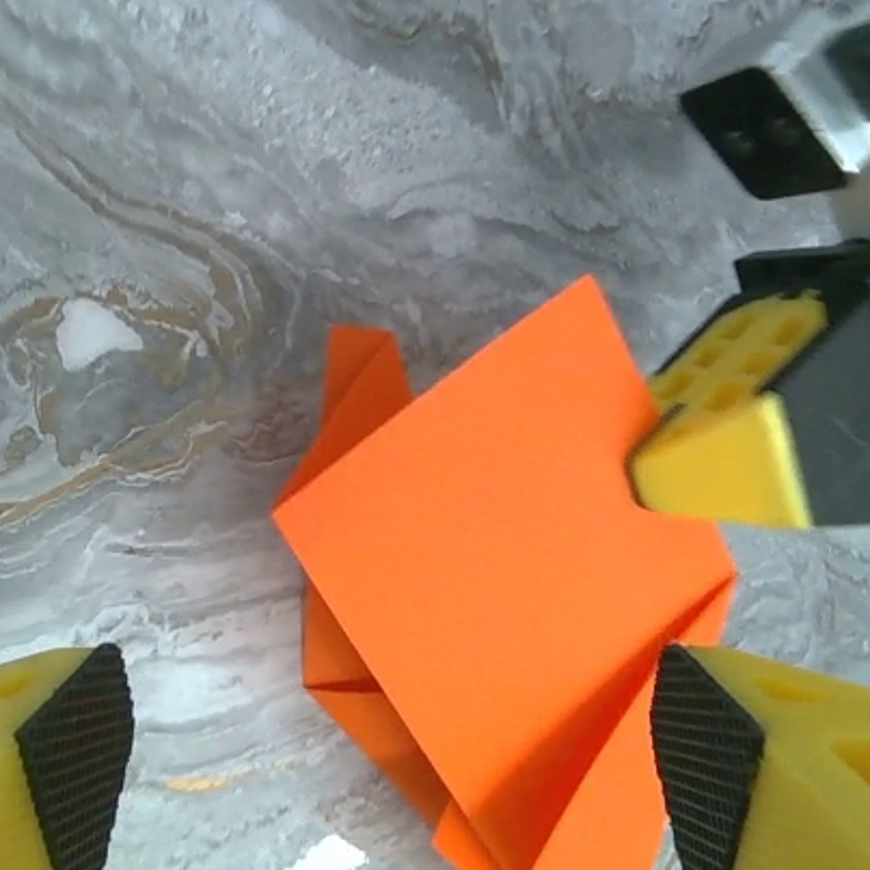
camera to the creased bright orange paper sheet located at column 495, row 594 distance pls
0.194 m.
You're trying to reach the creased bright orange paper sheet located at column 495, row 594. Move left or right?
Right.
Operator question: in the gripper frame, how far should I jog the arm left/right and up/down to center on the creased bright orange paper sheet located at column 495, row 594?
Right 0.024 m and down 0.057 m.
